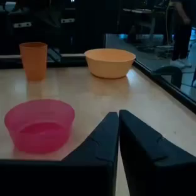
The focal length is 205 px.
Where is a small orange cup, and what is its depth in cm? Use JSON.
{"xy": [33, 61], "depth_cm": 58.6}
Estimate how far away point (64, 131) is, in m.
0.34
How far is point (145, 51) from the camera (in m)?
4.75
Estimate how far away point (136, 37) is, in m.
5.44
